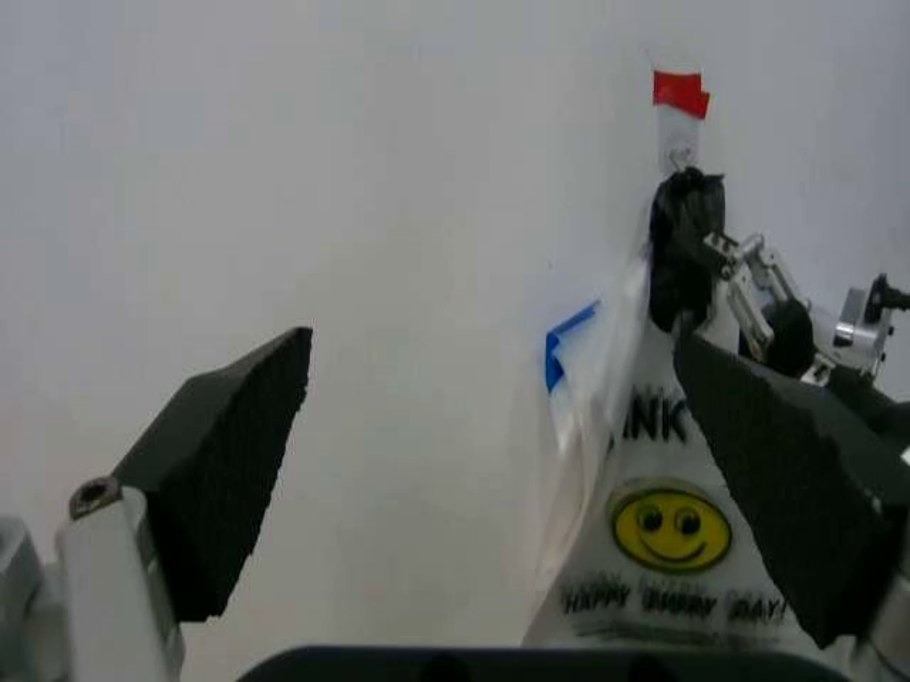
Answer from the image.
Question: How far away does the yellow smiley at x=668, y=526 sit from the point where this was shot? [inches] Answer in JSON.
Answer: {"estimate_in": 18.0}

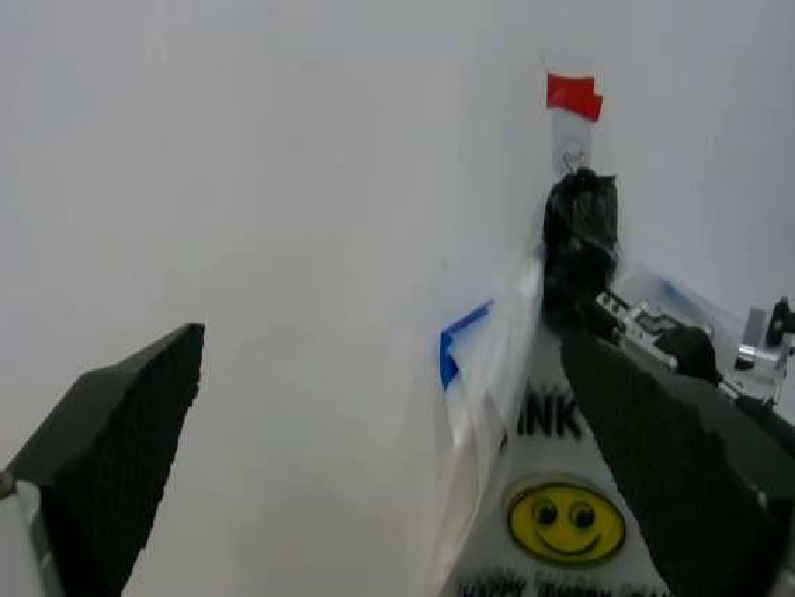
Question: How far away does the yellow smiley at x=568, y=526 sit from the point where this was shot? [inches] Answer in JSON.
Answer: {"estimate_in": 18.1}

